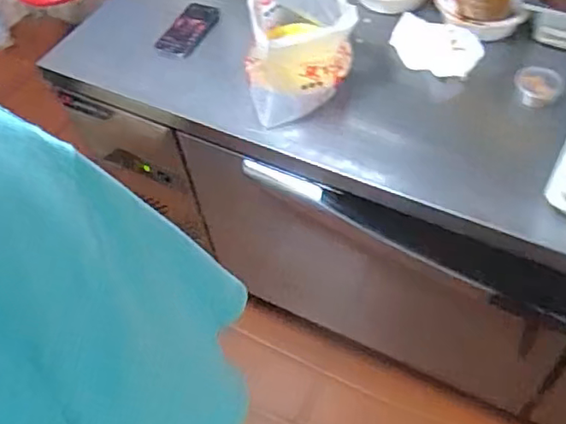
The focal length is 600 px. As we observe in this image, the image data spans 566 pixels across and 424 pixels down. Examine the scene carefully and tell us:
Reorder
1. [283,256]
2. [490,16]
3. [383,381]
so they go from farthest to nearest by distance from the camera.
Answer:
[383,381] → [283,256] → [490,16]

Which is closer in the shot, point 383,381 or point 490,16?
point 490,16

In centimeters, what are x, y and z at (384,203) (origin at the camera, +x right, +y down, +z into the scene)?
(15.4, -1.6, 90.5)

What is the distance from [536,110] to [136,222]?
845mm

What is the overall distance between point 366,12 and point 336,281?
0.532 meters

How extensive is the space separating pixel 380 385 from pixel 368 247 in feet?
2.149

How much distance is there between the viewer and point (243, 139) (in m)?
0.978

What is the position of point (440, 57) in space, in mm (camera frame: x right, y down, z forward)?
(285, -280, 1049)

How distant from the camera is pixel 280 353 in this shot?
1576 millimetres

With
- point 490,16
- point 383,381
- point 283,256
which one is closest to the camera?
point 490,16

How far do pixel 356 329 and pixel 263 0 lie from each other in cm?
71.6

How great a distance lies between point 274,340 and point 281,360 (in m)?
0.052

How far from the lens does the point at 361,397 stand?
4.987 ft

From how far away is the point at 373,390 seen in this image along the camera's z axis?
1.527 metres

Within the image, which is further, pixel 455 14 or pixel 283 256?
pixel 283 256

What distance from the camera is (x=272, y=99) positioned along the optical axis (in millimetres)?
951

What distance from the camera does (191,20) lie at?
3.827ft

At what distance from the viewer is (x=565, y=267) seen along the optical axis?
82.3 cm

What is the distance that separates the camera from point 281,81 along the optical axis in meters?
0.922

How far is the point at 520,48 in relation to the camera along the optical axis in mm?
1054

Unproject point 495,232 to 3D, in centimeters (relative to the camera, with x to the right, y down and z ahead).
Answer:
(29.8, 2.7, 83.7)

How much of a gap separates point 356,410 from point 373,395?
57mm
